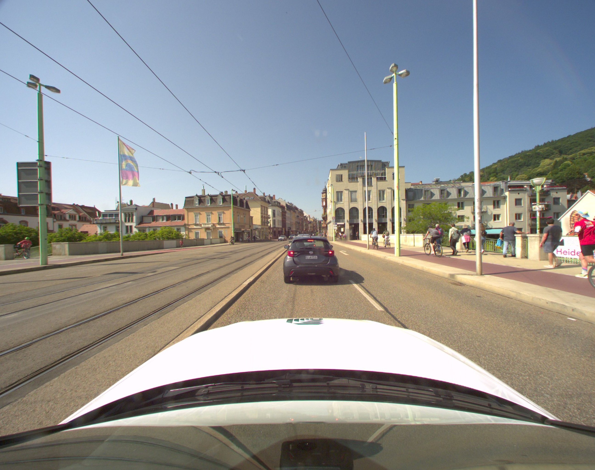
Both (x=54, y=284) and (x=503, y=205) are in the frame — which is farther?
(x=503, y=205)

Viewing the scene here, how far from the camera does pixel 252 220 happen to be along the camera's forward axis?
201 ft

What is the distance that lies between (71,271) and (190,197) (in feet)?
139

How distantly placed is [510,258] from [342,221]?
35.8m

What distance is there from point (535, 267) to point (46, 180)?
24397mm

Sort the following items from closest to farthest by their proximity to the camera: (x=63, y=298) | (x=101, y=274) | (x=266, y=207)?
(x=63, y=298) → (x=101, y=274) → (x=266, y=207)

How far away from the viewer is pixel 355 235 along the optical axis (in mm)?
51460

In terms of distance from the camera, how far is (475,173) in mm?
6926

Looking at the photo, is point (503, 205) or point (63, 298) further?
point (503, 205)

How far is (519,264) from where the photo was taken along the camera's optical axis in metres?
8.37

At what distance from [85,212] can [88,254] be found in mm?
83361

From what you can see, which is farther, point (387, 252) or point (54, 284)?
point (387, 252)

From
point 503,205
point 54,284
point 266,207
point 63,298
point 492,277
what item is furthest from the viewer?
point 266,207

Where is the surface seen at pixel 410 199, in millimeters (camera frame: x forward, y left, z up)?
(45899, -22331, 7020)

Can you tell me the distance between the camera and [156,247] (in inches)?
1123

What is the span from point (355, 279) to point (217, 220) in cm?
4630

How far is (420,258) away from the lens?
1125 cm

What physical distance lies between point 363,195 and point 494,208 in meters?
25.0

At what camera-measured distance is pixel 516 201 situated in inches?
1648

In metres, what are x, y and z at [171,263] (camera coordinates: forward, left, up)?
(12.34, 7.20, -1.65)

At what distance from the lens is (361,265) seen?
10782mm

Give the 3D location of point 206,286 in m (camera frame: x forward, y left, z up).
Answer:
(6.39, 2.72, -1.50)

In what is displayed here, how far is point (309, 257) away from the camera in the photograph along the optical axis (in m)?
6.75
